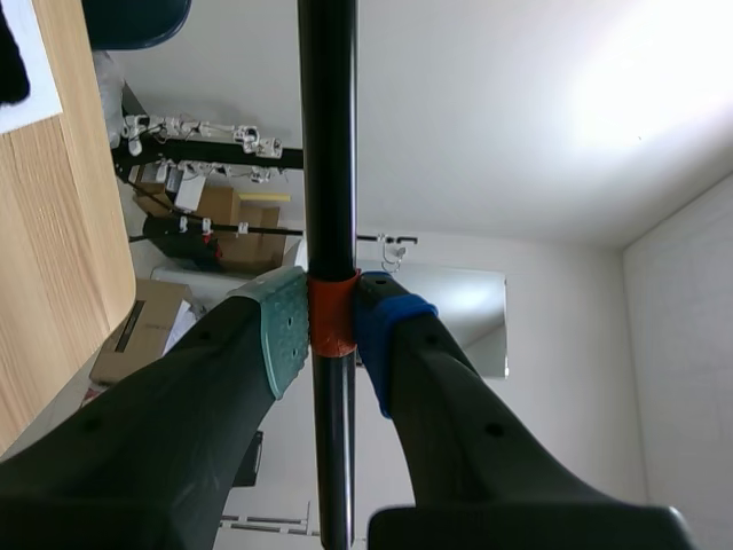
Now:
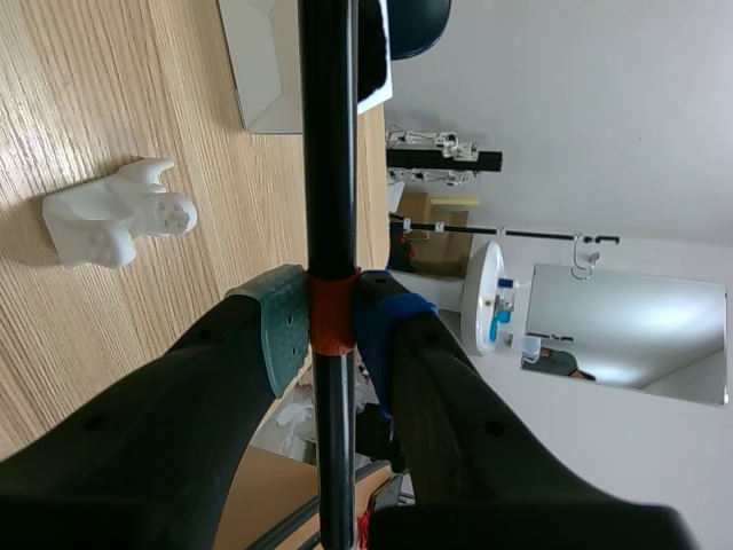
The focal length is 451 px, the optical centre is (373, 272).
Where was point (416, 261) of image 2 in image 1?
[225, 261]
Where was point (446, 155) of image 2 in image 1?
[247, 150]
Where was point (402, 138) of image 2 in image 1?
[196, 129]
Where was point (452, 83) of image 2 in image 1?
[248, 72]
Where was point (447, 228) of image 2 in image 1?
[251, 229]
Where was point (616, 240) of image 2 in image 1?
[415, 240]
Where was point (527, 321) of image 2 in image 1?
hidden
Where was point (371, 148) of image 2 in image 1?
[87, 168]
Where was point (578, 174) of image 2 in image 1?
[382, 173]
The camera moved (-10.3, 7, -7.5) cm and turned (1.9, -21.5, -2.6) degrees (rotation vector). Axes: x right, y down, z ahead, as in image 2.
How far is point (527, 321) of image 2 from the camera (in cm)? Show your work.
Same point in image 1: hidden, so can't triangulate
Depth ~ 240.7 cm
